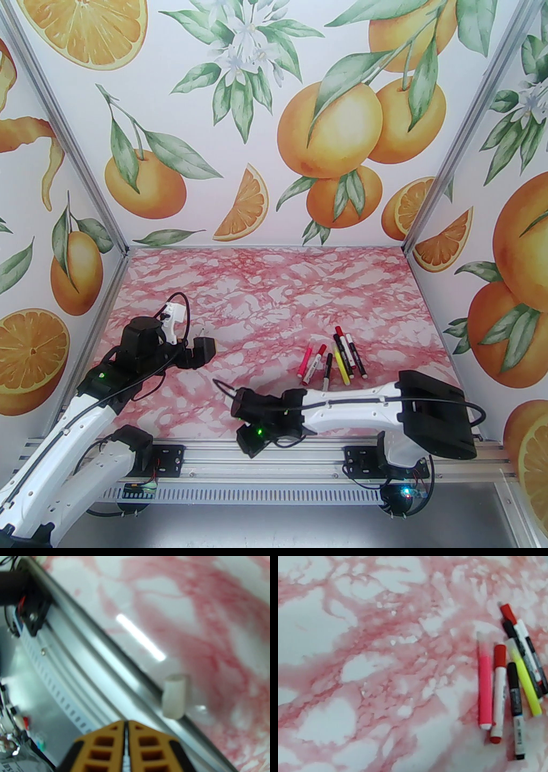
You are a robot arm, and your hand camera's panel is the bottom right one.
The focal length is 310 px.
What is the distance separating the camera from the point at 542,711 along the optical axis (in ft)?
1.63

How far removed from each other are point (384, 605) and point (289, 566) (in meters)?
0.12

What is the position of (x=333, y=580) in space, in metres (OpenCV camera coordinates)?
(-0.083, -0.089, 0.319)

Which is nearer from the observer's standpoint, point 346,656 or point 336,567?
point 346,656

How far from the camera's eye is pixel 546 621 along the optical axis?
604mm

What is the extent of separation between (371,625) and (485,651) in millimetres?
181

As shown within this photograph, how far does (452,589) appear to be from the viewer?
1.430 feet

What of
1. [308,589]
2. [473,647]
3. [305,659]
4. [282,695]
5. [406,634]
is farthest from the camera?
[473,647]

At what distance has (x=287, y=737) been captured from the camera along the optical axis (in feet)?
0.81

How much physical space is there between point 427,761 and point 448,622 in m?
0.18

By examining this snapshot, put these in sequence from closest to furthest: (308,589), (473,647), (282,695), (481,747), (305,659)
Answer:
(282,695)
(305,659)
(308,589)
(481,747)
(473,647)

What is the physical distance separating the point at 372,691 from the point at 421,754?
8.7cm

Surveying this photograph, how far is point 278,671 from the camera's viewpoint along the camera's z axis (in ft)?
0.84

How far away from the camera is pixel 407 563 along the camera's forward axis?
0.40 metres

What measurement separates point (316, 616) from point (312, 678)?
0.208 feet

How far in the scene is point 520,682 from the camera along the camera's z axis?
18.74 inches

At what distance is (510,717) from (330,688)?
27.2cm

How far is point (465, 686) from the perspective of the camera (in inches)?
15.51

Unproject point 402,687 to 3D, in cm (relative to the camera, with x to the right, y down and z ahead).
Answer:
(-1.1, 2.4, 33.3)

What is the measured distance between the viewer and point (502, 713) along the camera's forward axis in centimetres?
40.1

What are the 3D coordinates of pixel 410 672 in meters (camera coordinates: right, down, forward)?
(-0.003, 0.009, 0.345)

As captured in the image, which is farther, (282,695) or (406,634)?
(406,634)

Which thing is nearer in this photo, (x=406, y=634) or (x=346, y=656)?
(x=346, y=656)
